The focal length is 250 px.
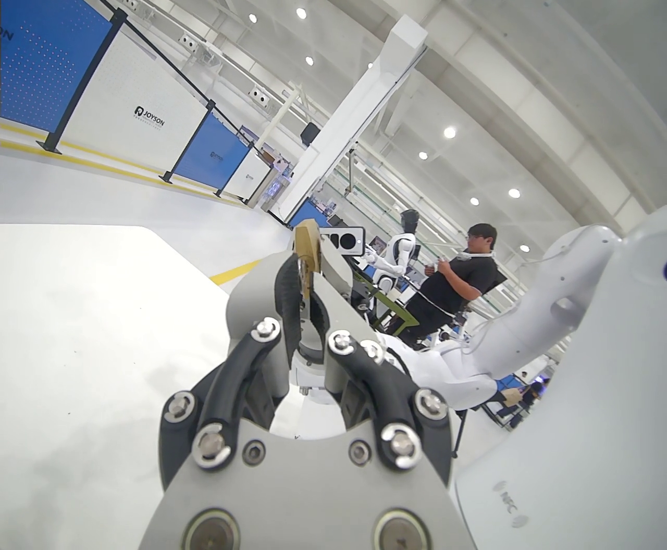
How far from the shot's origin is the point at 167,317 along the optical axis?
458 mm

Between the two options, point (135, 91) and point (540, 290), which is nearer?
point (540, 290)

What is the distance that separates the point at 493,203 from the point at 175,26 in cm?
742.8

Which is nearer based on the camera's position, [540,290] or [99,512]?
[99,512]

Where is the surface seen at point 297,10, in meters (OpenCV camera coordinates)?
(-0.318, -4.653, 4.029)

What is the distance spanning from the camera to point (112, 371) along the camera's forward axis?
31.5 centimetres

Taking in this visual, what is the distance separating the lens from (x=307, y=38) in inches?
173.22

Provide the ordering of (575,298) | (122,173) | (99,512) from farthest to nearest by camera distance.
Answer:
(122,173) > (575,298) > (99,512)

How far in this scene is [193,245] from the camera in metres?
2.254

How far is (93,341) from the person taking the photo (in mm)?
325

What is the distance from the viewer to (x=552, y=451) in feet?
0.602

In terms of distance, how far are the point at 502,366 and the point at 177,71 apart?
129.03 inches

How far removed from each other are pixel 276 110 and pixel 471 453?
7.014 meters

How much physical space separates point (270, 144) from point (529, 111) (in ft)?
16.646

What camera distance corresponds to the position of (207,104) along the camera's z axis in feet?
9.439

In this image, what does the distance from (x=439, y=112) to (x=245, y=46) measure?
450.4 cm

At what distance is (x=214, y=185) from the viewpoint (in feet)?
14.095

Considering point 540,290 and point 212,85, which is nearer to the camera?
point 540,290

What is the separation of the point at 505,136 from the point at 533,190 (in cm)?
111.5

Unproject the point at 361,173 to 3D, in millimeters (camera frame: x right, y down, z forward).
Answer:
(1146, -2606, 6204)

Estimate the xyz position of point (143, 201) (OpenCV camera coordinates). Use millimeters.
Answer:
(-1565, -690, 2208)

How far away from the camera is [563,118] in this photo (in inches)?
110.58

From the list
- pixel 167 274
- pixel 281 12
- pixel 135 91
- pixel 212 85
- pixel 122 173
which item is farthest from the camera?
pixel 212 85
